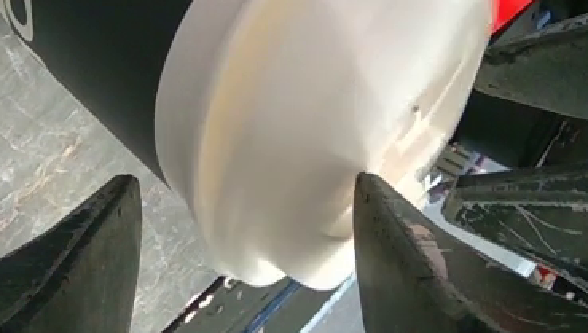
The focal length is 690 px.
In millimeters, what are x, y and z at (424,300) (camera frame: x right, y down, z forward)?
(16, 16, 88)

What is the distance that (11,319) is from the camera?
0.244ft

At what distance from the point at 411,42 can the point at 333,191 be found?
0.034 meters

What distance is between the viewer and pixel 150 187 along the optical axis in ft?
0.988

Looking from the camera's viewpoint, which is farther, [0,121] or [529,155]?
[529,155]

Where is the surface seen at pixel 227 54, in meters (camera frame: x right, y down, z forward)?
(-0.012, -0.019, 0.117)

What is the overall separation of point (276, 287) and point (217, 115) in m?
0.325

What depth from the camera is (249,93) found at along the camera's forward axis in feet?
0.393

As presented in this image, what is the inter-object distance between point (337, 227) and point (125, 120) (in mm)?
49

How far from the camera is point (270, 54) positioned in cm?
11.9

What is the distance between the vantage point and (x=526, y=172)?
0.144 metres

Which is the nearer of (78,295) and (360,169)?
(78,295)

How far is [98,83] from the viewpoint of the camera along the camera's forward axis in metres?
0.148

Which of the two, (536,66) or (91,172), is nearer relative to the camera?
(536,66)

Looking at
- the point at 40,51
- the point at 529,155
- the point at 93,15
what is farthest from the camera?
the point at 529,155

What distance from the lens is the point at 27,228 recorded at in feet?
0.842

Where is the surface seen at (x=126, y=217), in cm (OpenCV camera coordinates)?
(-3.1, 0.9, 12.7)

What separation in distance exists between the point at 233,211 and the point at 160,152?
0.061 ft

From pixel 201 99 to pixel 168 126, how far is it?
1.2 cm

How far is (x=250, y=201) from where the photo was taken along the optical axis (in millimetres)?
130

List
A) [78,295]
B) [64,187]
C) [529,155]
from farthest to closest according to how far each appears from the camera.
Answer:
[529,155]
[64,187]
[78,295]

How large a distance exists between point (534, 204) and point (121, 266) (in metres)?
0.079

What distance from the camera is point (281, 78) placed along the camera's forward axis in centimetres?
12.1
